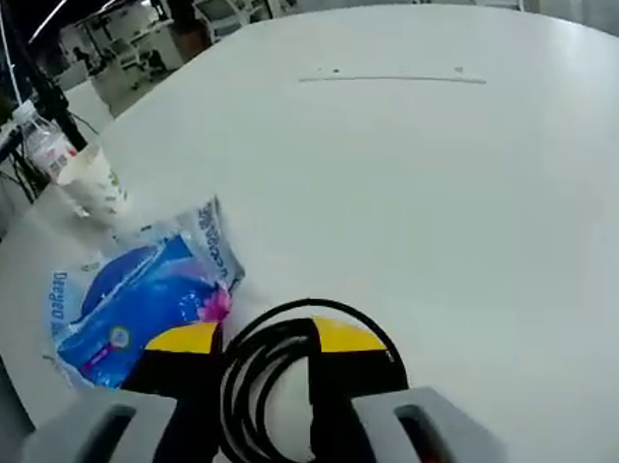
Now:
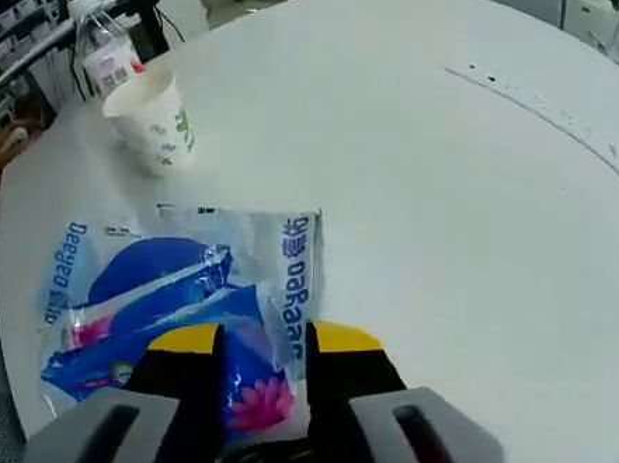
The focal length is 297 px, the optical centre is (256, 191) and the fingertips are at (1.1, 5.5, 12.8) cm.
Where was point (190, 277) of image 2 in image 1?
[147, 265]
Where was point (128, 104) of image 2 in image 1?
[75, 171]
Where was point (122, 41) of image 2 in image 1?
[57, 135]
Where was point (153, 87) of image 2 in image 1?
[89, 156]
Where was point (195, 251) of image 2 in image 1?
[148, 251]
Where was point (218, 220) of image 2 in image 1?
[156, 229]
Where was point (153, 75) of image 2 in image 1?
[86, 151]
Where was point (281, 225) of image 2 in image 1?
[196, 214]
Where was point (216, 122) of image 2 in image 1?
[144, 178]
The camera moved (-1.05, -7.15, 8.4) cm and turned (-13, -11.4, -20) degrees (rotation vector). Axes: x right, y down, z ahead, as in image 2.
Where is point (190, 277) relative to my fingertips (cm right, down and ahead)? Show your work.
Match in image 1: (147, 265)
Lens distortion: small
Corrected for the turn = (147, 265) rotated by (13, 11.4, 20) degrees = (205, 167)
Parallax in y = 167 - 277 = -110 px
Pixels from centre = 167 - 191 = -24 px
Depth = (focal length * move down - pixels from centre * move ahead) / parallax = (297 * (-7.15) - (-24) * 8.4) / (-110) = (-2123.55 - (-201.6)) / (-110) = -1921.95 / (-110) = 17.5 cm
Right of the camera: about -4.1 cm
Down from the camera: about 5.3 cm
Offset = (right, down, depth) - fingertips = (-4.1, 5.3, 17.5) - (1.1, 5.5, 12.8) = (-5.2, -0.2, 4.7) cm
Is that point where the fingertips would close? no
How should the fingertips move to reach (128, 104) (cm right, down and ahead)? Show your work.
Match in image 1: (75, 171)
Lens distortion: too large to triangulate
Depth by eye: about 24.0 cm
Right of the camera: about -11.4 cm
Down from the camera: about -7.8 cm
Offset = (right, down, depth) - fingertips = (-11.4, -7.8, 24.0) - (1.1, 5.5, 12.8) = (-12.5, -13.3, 11.2) cm
Is that point where the fingertips would close? no
